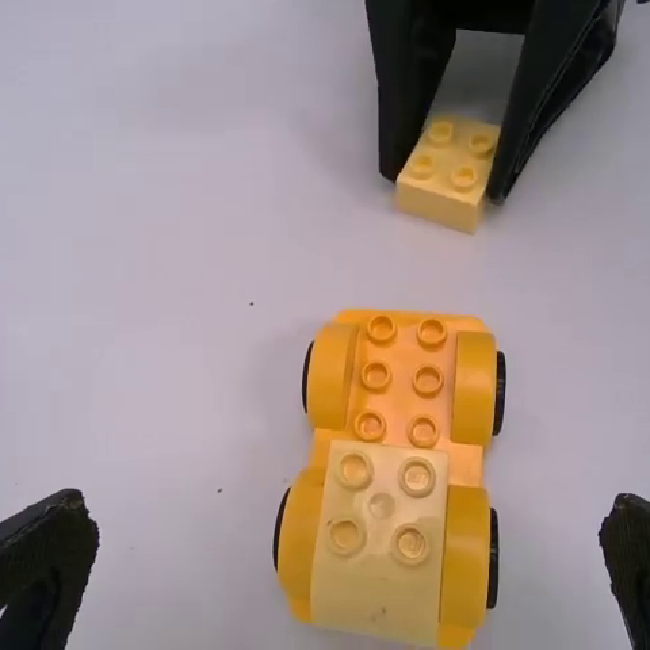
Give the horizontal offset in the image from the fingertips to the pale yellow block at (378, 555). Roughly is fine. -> Right: 8 mm
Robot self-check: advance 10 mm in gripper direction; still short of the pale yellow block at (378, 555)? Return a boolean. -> True
